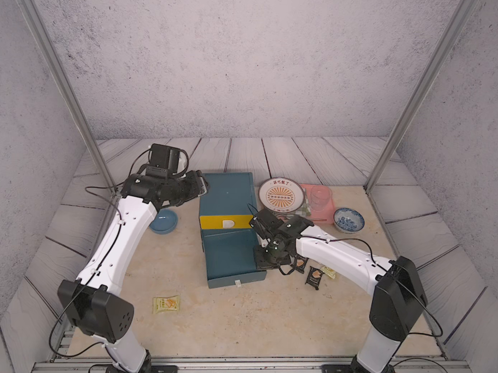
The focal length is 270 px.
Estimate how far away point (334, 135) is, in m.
1.077
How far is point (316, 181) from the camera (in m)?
1.253
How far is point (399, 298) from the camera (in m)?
0.456
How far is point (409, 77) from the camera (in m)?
0.904
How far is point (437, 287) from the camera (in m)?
0.884
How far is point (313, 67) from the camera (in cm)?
88.3
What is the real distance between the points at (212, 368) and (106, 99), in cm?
94.3
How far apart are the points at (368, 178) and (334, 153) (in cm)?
23.3
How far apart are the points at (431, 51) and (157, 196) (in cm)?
95.1
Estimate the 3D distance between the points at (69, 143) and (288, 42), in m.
0.800
